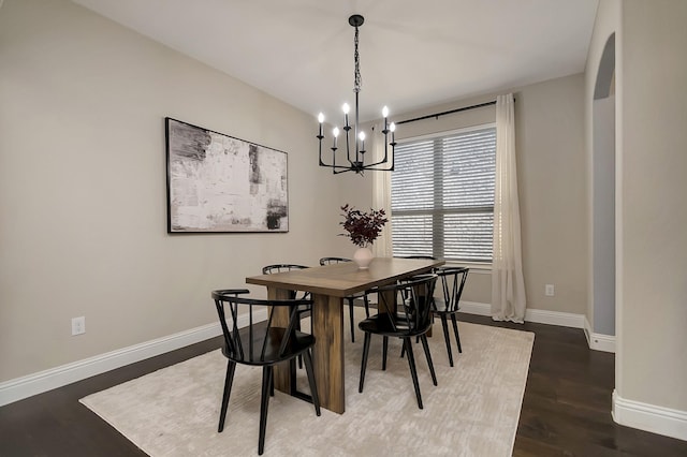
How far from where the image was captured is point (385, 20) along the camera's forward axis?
2475 millimetres

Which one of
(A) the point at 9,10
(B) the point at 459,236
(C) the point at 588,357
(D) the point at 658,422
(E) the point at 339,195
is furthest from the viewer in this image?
(E) the point at 339,195

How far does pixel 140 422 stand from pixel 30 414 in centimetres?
71

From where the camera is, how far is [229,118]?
11.1 ft

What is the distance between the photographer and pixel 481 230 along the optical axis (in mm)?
3943

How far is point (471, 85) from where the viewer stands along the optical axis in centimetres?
361

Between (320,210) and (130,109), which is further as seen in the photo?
(320,210)

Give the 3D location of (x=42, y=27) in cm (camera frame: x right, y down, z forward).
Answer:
(-205, -137, 214)

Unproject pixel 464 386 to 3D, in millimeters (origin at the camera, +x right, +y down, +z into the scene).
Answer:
(814, 1067, 2115)

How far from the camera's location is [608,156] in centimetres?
271

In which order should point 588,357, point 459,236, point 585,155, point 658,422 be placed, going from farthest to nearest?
point 459,236, point 585,155, point 588,357, point 658,422

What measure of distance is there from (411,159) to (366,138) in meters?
0.80

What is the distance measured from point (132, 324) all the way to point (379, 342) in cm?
213

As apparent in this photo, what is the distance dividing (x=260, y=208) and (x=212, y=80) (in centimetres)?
142

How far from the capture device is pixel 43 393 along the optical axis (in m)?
2.09

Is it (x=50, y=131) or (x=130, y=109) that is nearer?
(x=50, y=131)

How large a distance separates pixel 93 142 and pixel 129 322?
144 centimetres

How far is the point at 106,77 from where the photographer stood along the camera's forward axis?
2.46 metres

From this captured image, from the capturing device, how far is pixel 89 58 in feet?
7.75

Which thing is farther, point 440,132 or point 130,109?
point 440,132

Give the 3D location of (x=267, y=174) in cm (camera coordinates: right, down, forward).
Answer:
(-92, -66, 383)

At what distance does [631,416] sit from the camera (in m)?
1.69

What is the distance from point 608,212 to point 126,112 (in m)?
4.17
